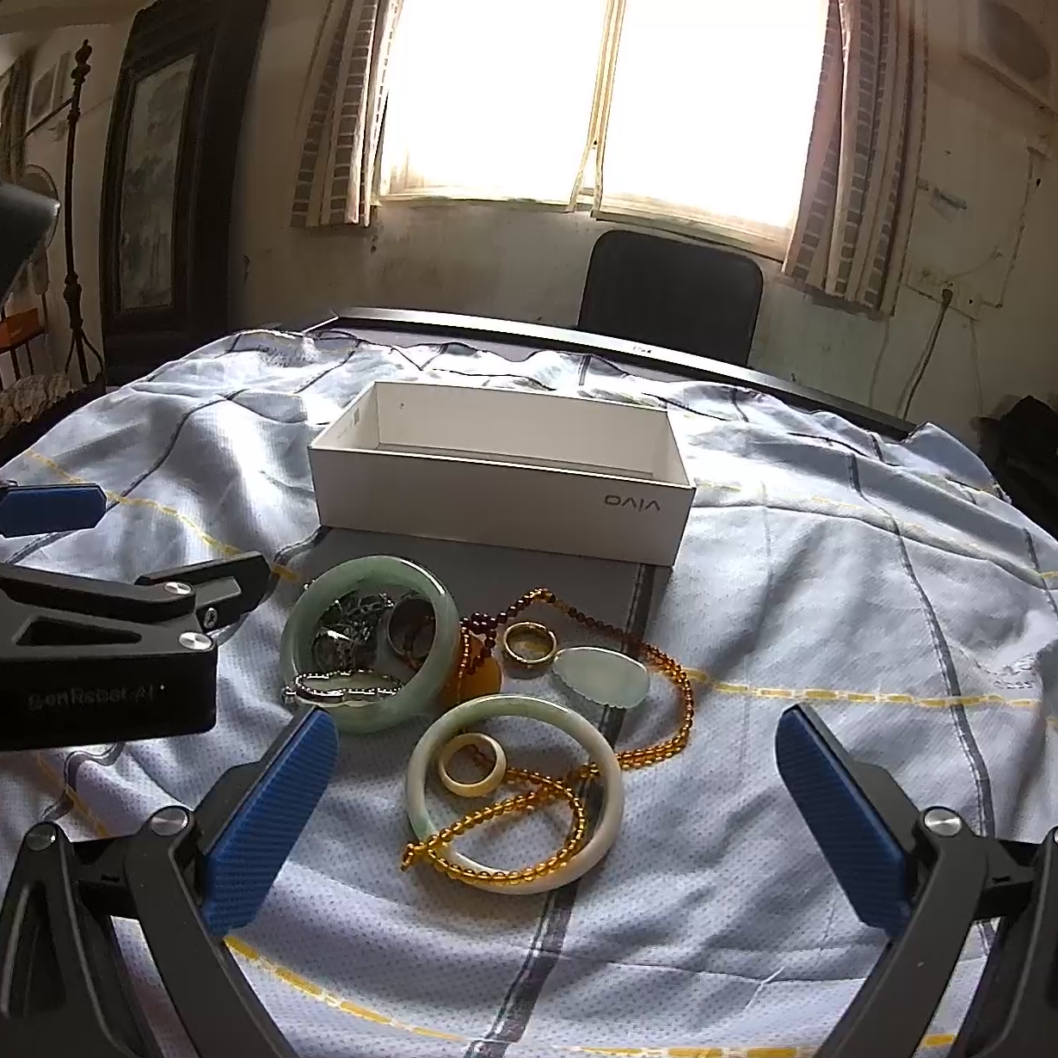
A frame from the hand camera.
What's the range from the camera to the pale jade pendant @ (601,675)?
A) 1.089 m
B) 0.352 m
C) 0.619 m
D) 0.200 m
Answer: D
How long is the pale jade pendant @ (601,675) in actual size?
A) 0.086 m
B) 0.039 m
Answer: B
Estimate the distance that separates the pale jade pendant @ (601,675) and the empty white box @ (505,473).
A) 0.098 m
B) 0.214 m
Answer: A
